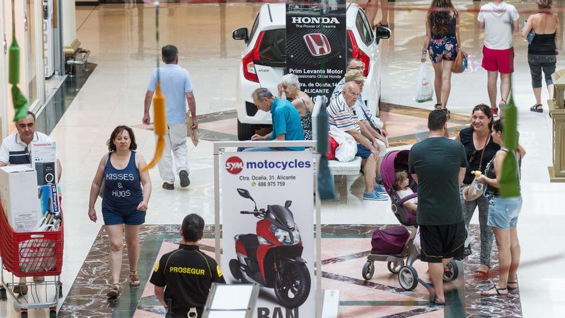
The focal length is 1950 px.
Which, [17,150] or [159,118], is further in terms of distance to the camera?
[17,150]

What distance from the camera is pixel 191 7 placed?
5178cm

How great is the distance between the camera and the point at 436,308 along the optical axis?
16281 mm

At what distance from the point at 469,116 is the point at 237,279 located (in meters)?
15.1

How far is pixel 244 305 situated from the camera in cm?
739

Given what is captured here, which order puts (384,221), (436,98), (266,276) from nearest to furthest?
(266,276)
(384,221)
(436,98)

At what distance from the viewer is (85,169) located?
2430 cm

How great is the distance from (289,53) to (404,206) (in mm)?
5951

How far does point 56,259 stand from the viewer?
15.4 metres

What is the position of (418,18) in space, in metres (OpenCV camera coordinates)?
(3.29, -3.39, 47.37)

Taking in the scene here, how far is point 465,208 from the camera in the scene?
1773 centimetres

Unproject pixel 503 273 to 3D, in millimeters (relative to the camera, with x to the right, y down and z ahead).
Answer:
(1892, 977, 16719)

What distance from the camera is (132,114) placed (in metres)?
29.7

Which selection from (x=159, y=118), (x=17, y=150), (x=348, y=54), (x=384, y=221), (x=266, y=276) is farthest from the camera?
(x=348, y=54)

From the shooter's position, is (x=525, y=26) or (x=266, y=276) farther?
(x=525, y=26)

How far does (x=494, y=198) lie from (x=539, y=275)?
1.41 metres

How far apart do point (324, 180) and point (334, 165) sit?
15.8 meters

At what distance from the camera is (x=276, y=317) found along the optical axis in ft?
46.9

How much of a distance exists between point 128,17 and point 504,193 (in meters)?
43.2

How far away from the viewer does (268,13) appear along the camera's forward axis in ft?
85.4

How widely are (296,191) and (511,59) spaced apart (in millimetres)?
11212

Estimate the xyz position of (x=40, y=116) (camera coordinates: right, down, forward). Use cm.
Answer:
(-362, -63, 2928)
